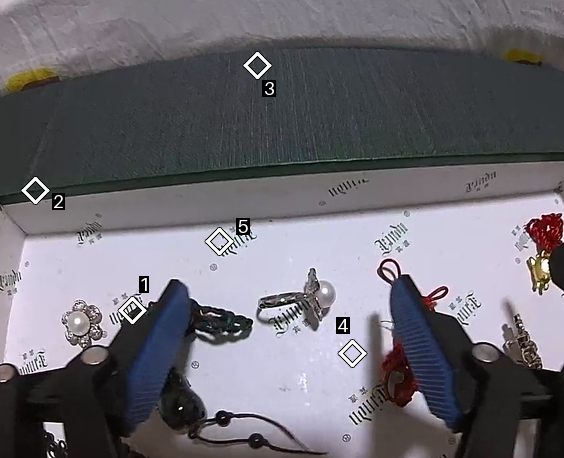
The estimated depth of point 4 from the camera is 5.2 in.
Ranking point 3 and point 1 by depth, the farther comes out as point 3.
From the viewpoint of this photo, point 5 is 6.2 in away.
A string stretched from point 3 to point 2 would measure 8.0 in.
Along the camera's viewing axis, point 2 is 5.4 in out.
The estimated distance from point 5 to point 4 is 3.0 in.
